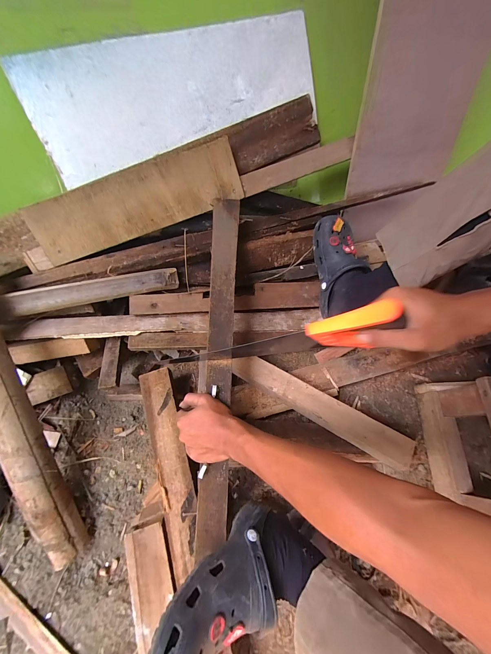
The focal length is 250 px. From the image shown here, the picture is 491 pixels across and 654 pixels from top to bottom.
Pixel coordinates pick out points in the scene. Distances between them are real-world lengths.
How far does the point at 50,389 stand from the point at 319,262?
0.664m

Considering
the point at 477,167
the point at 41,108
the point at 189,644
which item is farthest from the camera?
the point at 41,108

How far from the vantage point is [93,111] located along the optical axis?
1.597ft

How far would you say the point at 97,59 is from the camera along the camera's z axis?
46.8cm

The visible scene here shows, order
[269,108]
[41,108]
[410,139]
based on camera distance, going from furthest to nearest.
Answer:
[410,139] > [269,108] > [41,108]

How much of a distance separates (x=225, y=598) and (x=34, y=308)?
567 mm

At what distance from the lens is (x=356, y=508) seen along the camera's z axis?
0.662 feet

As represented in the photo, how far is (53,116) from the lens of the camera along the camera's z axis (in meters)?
0.481

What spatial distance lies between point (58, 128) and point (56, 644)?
0.917 m

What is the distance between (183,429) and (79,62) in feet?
2.282

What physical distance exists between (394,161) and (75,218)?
2.542ft

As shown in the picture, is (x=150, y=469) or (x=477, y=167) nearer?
(x=477, y=167)

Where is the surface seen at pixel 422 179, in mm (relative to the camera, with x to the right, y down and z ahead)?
(485, -404, 681)

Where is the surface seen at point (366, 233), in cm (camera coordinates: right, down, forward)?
(36.1, -27.7, 74.0)

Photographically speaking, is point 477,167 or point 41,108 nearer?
point 477,167

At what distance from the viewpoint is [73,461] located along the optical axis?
52.5cm

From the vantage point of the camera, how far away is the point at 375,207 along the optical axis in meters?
0.686

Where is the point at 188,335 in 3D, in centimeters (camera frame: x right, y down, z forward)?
(-12.6, 1.9, 55.0)

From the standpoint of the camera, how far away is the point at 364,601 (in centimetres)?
28.1

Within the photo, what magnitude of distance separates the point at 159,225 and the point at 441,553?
61.6 centimetres

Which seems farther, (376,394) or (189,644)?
(376,394)

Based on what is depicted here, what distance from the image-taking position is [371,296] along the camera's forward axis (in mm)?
503

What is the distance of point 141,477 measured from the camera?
0.525 meters
